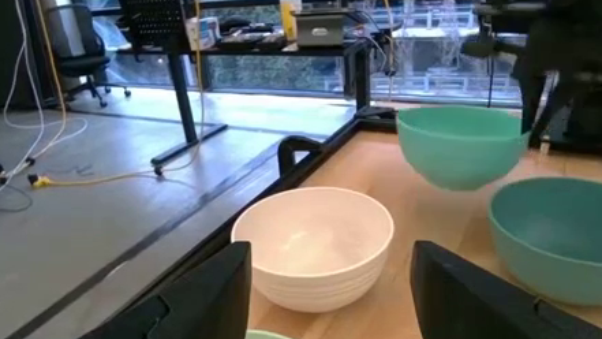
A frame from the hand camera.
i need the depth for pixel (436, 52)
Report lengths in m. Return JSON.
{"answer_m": 3.16}

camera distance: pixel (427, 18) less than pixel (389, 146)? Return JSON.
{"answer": false}

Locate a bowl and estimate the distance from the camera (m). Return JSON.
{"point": [462, 145], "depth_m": 0.45}

